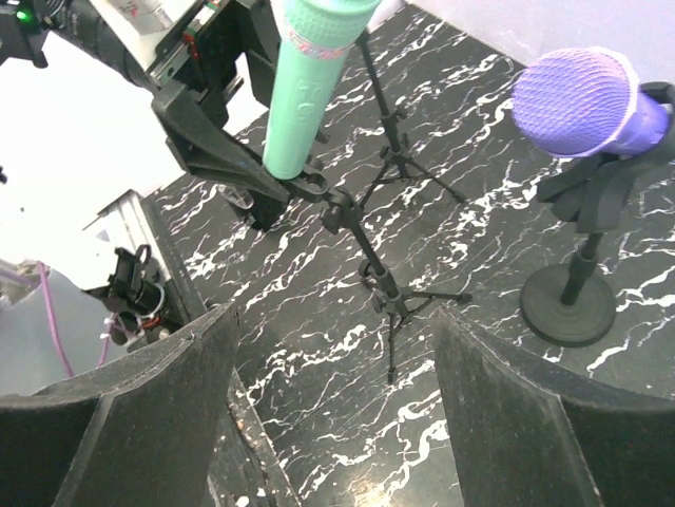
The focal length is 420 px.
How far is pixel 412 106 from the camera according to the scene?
2.517 feet

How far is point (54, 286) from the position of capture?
0.869m

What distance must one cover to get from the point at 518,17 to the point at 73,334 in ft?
3.227

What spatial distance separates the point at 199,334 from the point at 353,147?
70.0 cm

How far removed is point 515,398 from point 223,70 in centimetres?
28.7

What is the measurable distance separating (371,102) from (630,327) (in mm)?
572

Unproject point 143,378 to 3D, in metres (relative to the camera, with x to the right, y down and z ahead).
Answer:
(-0.038, 0.024, 0.081)

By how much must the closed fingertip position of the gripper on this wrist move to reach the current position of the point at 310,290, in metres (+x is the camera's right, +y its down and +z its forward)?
(-0.042, 0.033, 0.513)

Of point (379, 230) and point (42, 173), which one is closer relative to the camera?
point (379, 230)

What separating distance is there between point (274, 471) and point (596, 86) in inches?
22.33

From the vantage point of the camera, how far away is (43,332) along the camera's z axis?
0.821 m

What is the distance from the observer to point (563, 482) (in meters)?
0.064

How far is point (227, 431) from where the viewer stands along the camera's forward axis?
1.988ft

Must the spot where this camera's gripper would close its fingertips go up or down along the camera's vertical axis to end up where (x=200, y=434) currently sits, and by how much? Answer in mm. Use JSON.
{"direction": "down", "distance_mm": 27}

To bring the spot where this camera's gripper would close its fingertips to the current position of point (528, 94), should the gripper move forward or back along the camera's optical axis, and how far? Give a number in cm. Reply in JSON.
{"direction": "forward", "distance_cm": 3.7}

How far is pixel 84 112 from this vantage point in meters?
0.759

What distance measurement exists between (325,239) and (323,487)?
367mm

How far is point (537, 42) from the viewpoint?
675 millimetres

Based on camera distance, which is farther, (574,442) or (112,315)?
(112,315)

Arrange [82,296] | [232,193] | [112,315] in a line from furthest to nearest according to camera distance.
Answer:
[82,296]
[112,315]
[232,193]

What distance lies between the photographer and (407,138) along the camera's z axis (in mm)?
736

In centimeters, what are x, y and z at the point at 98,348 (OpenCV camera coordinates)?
(-44.1, 16.6, 75.5)

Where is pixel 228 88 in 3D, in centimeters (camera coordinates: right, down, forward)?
(-8.4, -12.9, 31.4)

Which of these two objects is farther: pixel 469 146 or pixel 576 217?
pixel 469 146

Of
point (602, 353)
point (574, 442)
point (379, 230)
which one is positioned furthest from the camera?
point (379, 230)

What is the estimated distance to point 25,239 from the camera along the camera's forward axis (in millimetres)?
505

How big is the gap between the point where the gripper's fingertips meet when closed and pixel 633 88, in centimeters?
16.3
